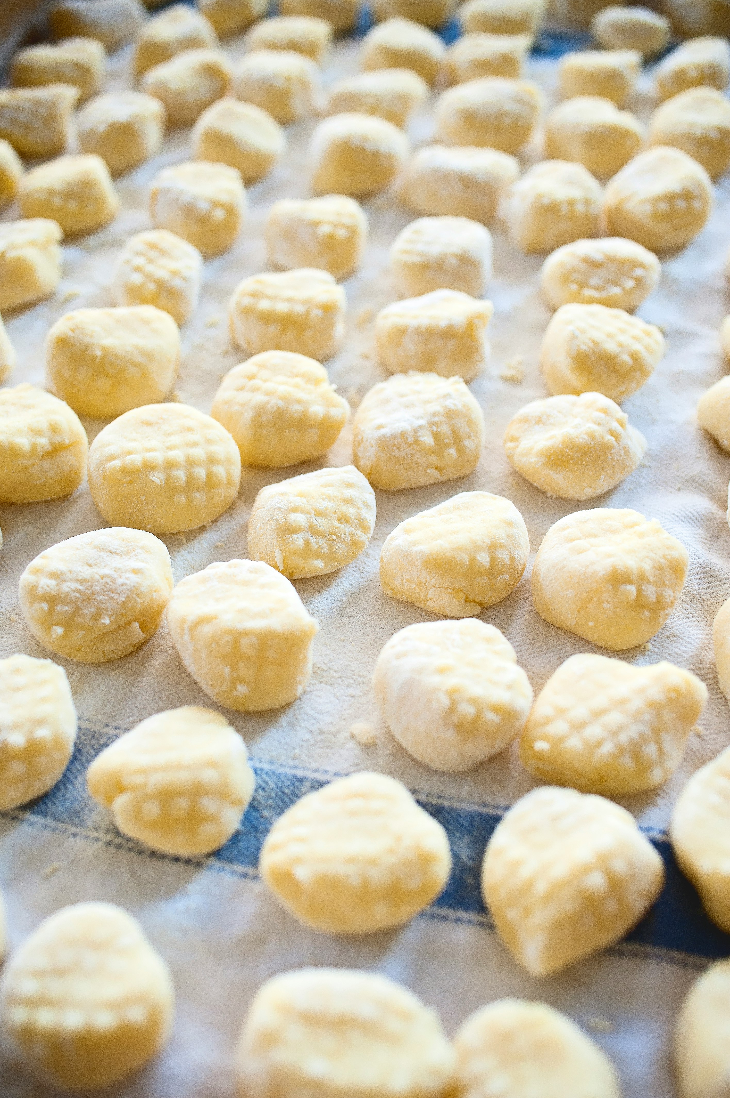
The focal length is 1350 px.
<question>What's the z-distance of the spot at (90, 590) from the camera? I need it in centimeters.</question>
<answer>22.0cm</answer>
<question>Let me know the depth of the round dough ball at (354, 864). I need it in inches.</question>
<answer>7.5in</answer>
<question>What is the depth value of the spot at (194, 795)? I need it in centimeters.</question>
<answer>19.8cm</answer>
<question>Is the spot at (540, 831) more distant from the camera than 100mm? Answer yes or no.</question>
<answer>Yes</answer>
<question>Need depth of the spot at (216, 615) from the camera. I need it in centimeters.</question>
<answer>21.6cm</answer>
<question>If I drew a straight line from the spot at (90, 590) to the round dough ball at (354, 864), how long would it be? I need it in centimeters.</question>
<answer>6.5cm</answer>
